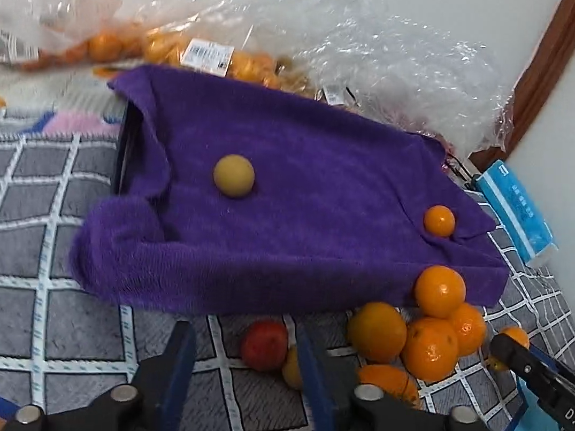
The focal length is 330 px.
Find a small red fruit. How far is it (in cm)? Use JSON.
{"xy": [264, 346], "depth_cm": 14.0}
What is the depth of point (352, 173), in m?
0.295
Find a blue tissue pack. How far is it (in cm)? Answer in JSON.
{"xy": [519, 213], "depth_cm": 34.1}
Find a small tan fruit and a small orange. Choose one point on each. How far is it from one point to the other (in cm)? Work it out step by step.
Small tan fruit: pixel (234, 175), depth ~ 20.1 cm
Small orange: pixel (439, 220), depth ~ 25.8 cm
Difference across the image ~ 18.2 cm
Depth difference = 25.8 - 20.1 = 5.7 cm
Straight-line distance = sqrt(difference across the image**2 + depth difference**2) = sqrt(18.2**2 + 5.7**2) = 19.1 cm
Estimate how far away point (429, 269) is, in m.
0.173
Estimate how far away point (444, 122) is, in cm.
42.8
